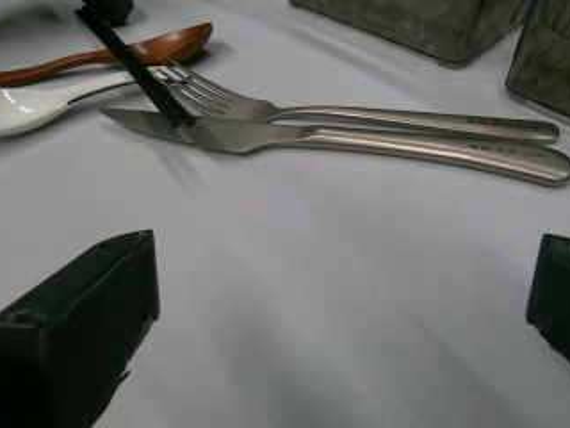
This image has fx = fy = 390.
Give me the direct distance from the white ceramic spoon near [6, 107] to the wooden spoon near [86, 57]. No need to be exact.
roughly 6 centimetres

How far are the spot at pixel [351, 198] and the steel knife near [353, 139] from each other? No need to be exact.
About 3 centimetres, straight-line.

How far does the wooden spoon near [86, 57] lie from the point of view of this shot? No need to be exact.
The wooden spoon near [86, 57] sits about 25 centimetres away.

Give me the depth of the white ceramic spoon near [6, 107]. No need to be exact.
The depth is 23 centimetres.

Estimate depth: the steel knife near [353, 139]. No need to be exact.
The camera is 17 centimetres from the steel knife near [353, 139].

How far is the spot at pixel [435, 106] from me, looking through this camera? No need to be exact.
18 centimetres, roughly.

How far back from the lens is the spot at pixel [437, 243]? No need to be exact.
Roughly 14 centimetres.

